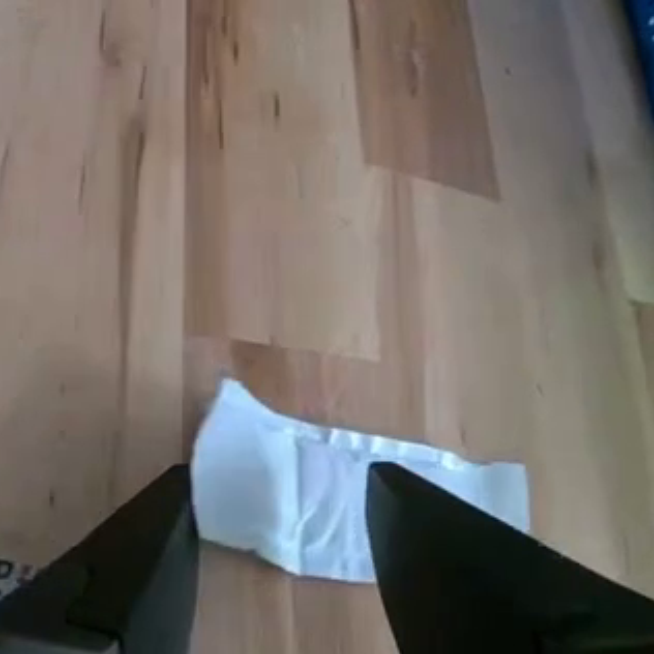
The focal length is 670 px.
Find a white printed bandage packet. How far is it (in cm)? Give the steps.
Location: (278, 466)
Edge pixels: (334, 578), (376, 435)
Span in the image = sqrt((376 - 334)^2 + (578 - 435)^2) = 149 px
True span: about 2.8 cm
Distance = focal length * true span / span in the image = 670 * 2.8 / 149 = 12.6 cm
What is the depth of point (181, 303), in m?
0.12
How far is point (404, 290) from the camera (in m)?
0.15
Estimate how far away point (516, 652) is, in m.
0.06
